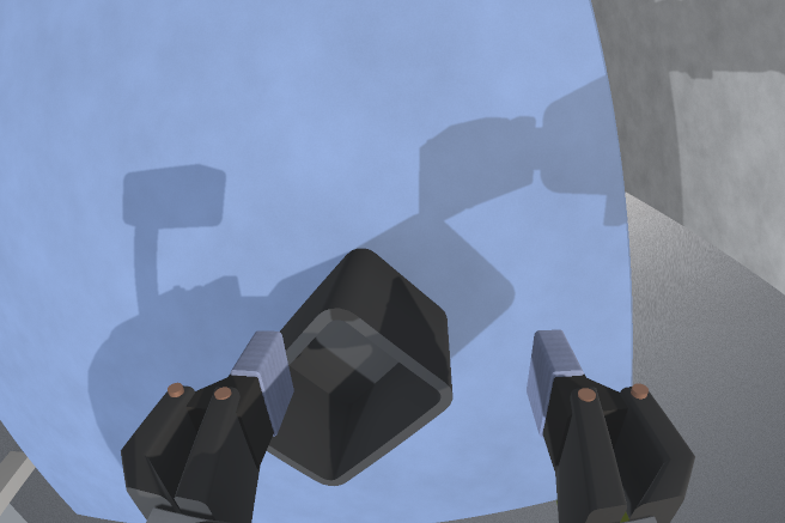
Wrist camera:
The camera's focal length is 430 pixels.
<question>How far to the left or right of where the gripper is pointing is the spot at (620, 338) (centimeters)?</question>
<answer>12.7 cm to the right</answer>
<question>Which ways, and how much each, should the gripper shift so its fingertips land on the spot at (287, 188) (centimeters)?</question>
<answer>6.6 cm to the left, then 3.6 cm up, then 10.1 cm forward</answer>
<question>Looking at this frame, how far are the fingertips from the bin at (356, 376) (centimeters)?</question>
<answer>13.1 cm</answer>
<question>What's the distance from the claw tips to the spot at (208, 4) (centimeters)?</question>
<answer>20.2 cm</answer>
